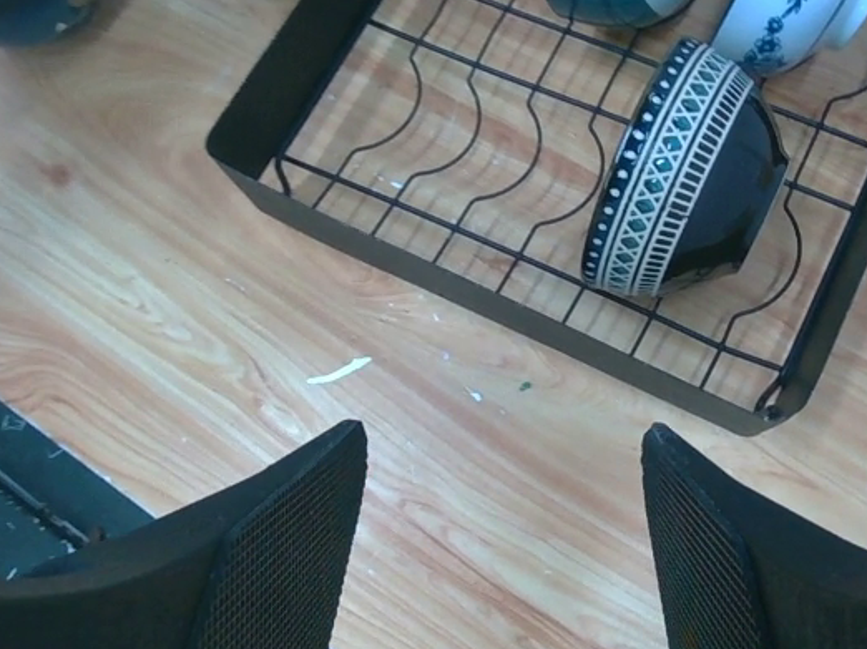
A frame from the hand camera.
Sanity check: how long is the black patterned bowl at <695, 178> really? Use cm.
about 9.6 centimeters
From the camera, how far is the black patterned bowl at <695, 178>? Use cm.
about 26.3 centimeters
